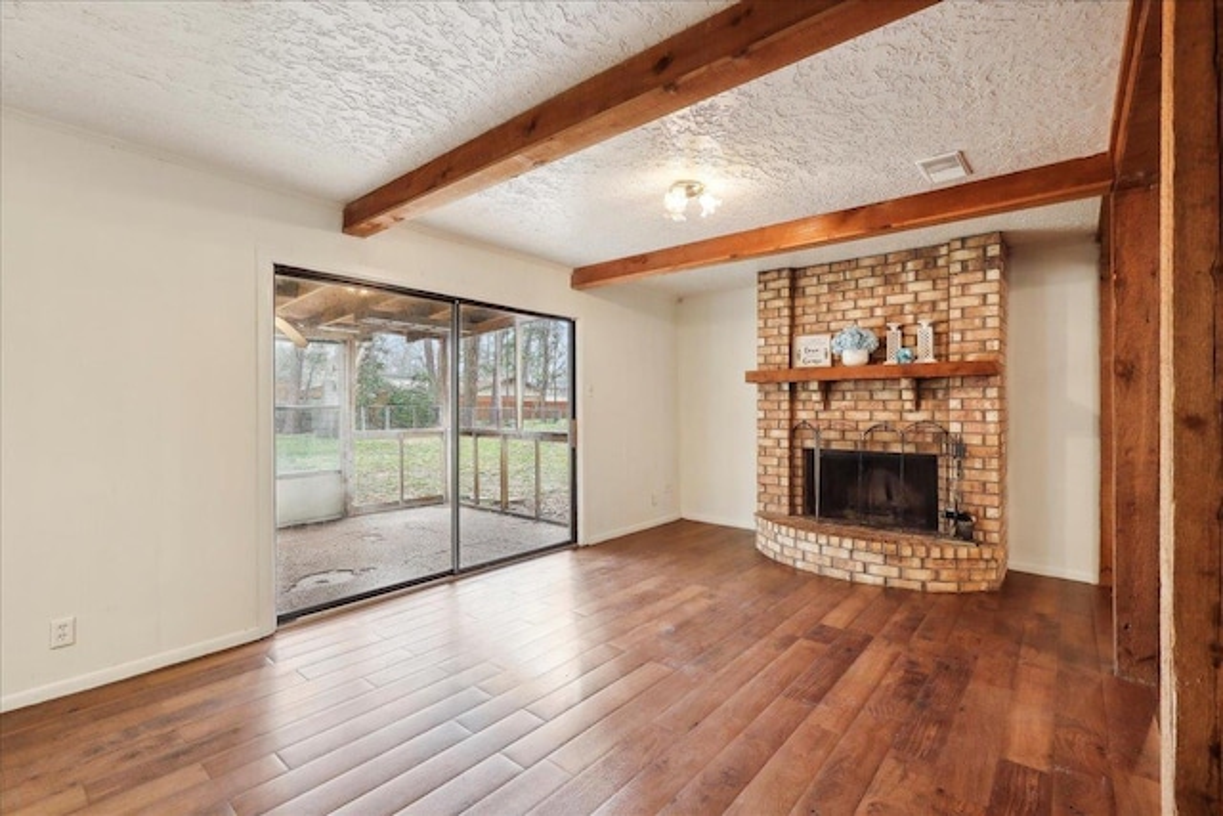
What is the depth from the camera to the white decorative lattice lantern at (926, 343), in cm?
405.1
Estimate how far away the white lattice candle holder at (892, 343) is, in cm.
423.0
